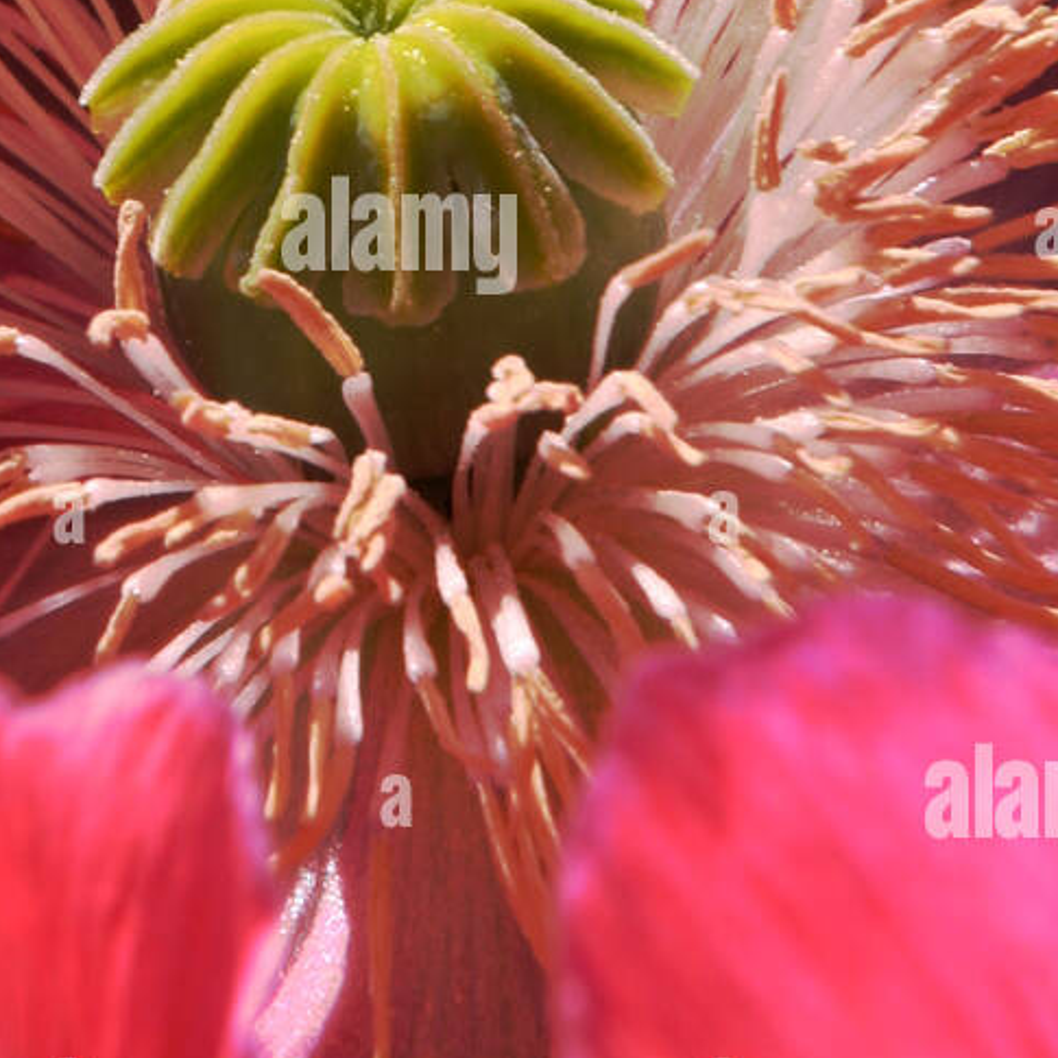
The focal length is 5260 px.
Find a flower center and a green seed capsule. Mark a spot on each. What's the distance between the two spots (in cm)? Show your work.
Flower center: at (457, 160), depth ≈ 13.5 cm
Green seed capsule: at (391, 97), depth ≈ 13.5 cm
Gap across the image ≈ 0.2 cm
Depth gap = 13.5 - 13.5 = 0.0 cm
Straight-line distance = sqrt(gap across the image^2 + depth gap^2) = sqrt(0.2^2 + 0.0^2) = 0.2 cm
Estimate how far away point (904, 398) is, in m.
0.139
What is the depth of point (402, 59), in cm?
13.5
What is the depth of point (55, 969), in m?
0.099
